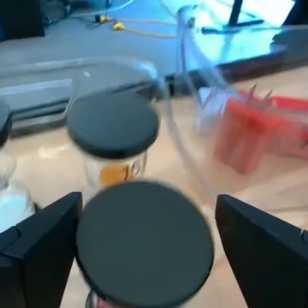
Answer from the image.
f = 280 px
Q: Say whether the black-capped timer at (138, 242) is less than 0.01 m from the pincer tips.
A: no
